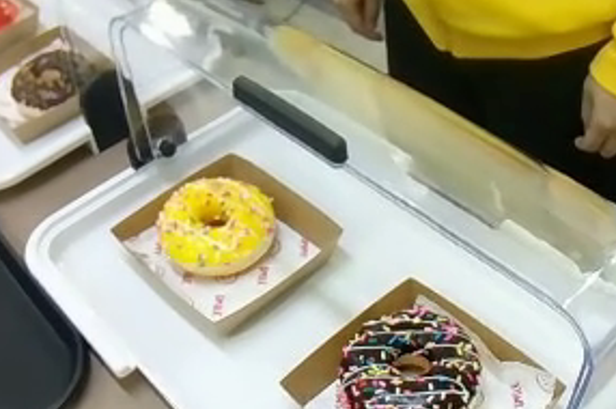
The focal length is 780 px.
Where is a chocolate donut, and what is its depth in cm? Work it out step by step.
Location: (412, 367)
Endpoints: (343, 395), (476, 351)
Size in the image = √((476 − 343)² + (395 − 351)²) = 140 px
Actual size ≈ 9.2 cm
Distance from the camera = focal length × actual size / size in the image = 780 × 9.2 / 140 = 51.3 cm
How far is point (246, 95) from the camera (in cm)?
45.3
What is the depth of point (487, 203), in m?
0.397
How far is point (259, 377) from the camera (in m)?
0.537
